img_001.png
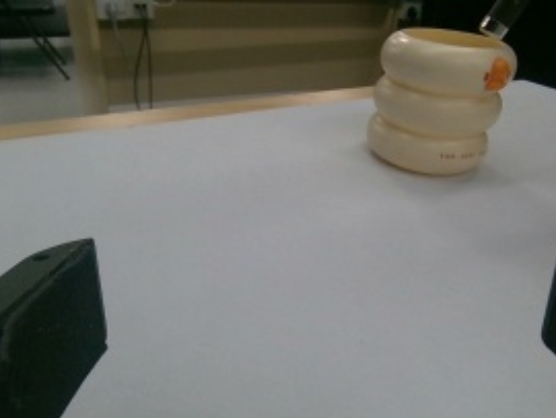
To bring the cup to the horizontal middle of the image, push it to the left.
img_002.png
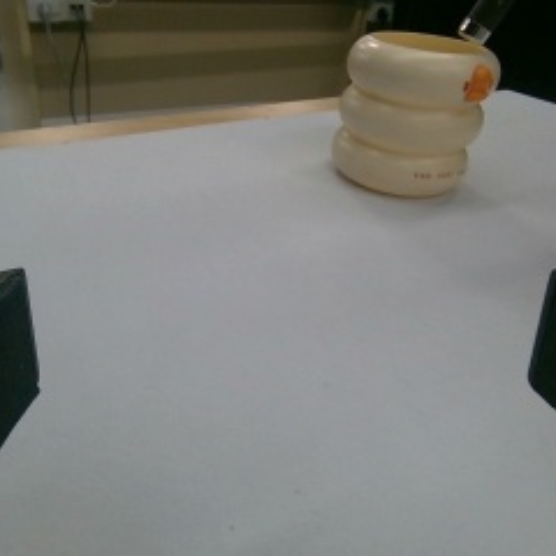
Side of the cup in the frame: right.
